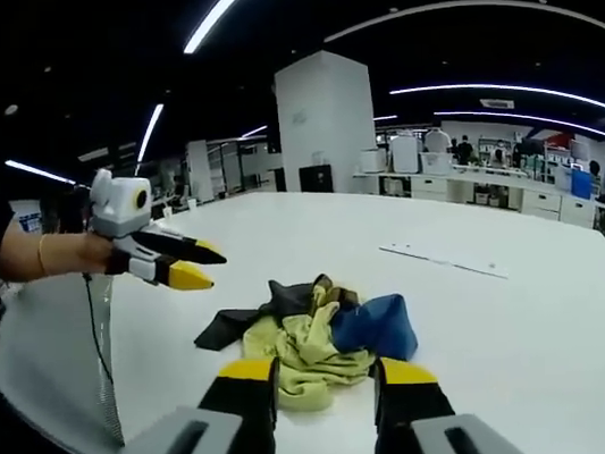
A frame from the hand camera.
- depth from camera for the strip at (446, 260)
I need it in millimetres. Use a full sentence.
- From the viewpoint of this photo, the strip at (446, 260) is 412 mm away.
- If you measured straight from the white pillar at (326, 126) to the strip at (446, 260) with a ruler, what would you get, in millimetres? Use a full sentence.
- The 3D distance between the white pillar at (326, 126) and the strip at (446, 260) comes to 2689 mm.
- Say whether the white pillar at (326, 126) sits closer to the lens than the surface at (462, 245) does. True or false?
- False
- Give me the depth of the surface at (309, 329). I need it in millimetres. Use a full sentence.
- The estimated depth of the surface at (309, 329) from the camera is 222 mm.
- Give the 3D distance separating the surface at (506, 294) and the surface at (246, 316). I need it in millimetres. Use a full sentence.
- The vector from the surface at (506, 294) to the surface at (246, 316) has a length of 405 mm.
- Where along the depth axis is the surface at (447, 362), counting from the camera, in millimetres? Use a full sentence.
- The camera depth at the surface at (447, 362) is 191 mm.
- What depth does the camera see the surface at (246, 316) at, in millimetres? Use a full sentence.
- The camera is separated from the surface at (246, 316) by 306 mm.
- What's nearer the camera in this picture, the surface at (506, 294) or the surface at (344, 160)? Use a full sentence.
- In the comparison between the surface at (506, 294) and the surface at (344, 160), the closer to the camera is the surface at (506, 294).
